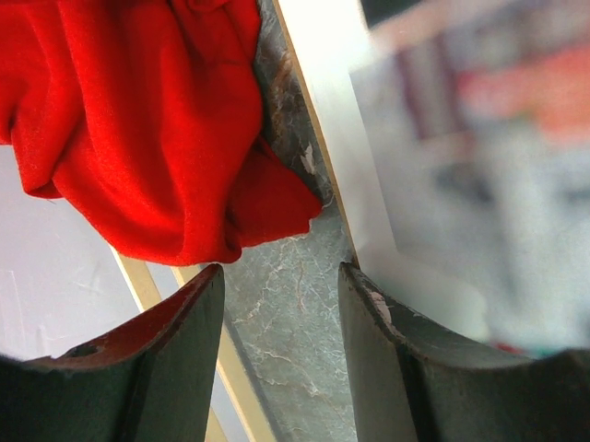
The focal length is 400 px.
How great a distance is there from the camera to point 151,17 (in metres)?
0.125

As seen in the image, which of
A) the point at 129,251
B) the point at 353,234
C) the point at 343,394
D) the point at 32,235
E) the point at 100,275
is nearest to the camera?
the point at 353,234

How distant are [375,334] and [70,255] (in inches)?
11.25

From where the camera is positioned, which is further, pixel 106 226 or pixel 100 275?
pixel 100 275

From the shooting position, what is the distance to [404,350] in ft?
0.235

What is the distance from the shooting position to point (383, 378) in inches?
3.29

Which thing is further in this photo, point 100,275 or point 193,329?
point 100,275

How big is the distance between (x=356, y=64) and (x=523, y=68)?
0.044m

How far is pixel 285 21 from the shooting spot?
12.6cm

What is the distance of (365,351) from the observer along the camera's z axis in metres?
0.100

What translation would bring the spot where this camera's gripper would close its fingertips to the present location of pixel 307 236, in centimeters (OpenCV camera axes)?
(1.0, -1.3, 1.2)

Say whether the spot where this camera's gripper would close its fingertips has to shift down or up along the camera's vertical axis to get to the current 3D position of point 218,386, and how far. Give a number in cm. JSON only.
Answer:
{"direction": "down", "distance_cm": 8.8}

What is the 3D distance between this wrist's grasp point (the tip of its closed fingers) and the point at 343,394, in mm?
79

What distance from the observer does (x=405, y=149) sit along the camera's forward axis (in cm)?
11.3

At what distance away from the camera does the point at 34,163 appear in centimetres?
17.3

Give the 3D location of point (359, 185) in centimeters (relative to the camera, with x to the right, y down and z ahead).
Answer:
(2.1, -1.2, 13.0)

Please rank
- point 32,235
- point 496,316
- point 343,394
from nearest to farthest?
point 496,316, point 343,394, point 32,235

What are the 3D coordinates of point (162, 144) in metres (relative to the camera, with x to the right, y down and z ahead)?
(-0.045, -0.026, 0.135)

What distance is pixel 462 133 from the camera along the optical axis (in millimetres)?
99

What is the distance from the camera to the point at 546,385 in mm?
37

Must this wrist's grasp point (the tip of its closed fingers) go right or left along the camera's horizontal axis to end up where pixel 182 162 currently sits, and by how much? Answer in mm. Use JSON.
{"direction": "left", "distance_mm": 32}

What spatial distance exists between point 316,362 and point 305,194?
0.093m

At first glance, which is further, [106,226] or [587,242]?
[106,226]

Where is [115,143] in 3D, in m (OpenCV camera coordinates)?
(-0.059, -0.026, 0.130)

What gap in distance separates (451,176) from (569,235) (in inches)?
1.17

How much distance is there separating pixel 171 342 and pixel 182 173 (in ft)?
0.225

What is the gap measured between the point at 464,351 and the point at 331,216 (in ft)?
0.270
